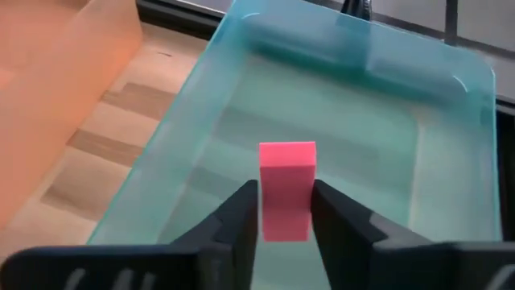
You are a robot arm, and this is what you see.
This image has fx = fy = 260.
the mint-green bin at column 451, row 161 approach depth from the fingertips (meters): 0.091
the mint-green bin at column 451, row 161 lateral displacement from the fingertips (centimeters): 13.8 to the right
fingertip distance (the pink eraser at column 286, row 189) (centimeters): 1.0
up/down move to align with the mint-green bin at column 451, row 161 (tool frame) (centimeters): 2.8 down
